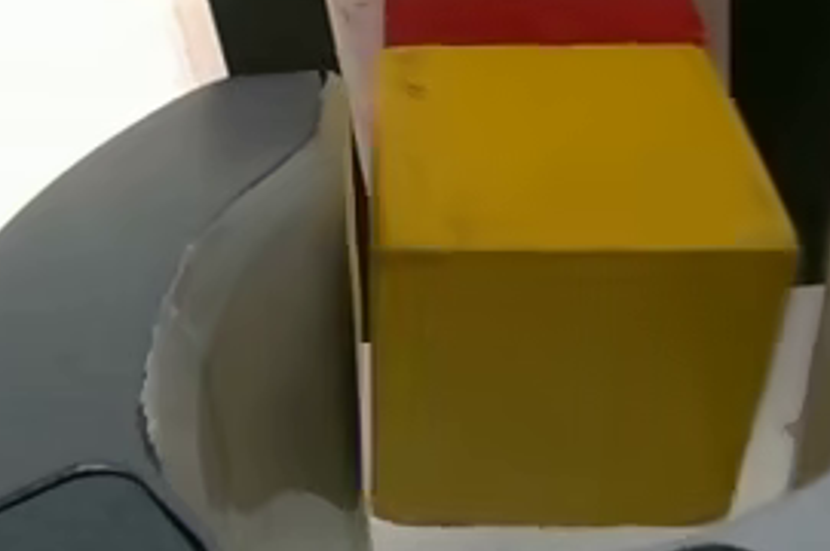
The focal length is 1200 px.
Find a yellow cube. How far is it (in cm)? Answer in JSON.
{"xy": [583, 255], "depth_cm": 11.1}
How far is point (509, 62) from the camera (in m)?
0.139
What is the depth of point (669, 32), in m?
0.144
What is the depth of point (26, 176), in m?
0.206
